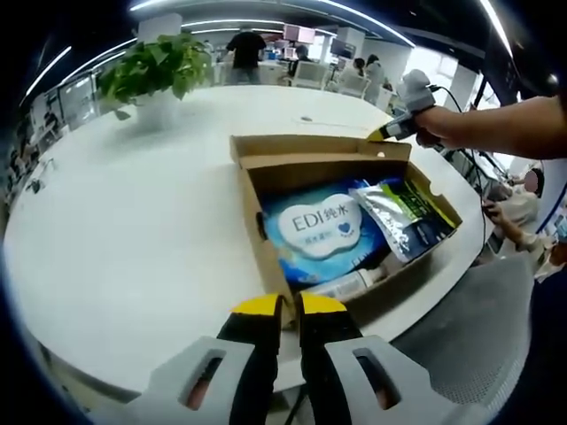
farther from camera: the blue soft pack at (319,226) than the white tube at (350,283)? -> yes
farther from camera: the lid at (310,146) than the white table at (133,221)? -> yes
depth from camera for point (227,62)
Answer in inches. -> 80.1 in
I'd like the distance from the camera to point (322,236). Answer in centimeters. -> 21.9 cm
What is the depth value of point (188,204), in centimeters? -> 26.2 cm
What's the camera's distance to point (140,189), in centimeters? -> 26.6 cm
